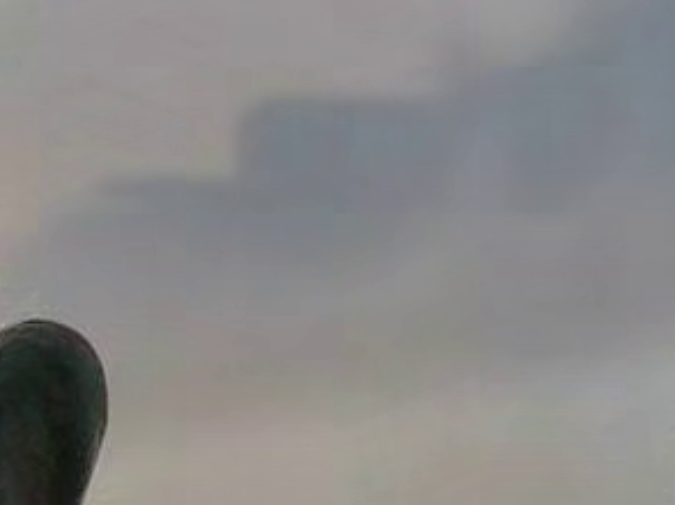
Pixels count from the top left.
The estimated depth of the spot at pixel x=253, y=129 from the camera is 17cm.
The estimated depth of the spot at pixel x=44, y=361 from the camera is 9cm.
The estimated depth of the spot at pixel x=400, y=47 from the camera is 16cm.
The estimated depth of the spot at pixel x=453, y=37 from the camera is 16cm.
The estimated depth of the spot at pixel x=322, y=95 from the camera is 17cm.
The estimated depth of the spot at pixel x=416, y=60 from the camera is 17cm.
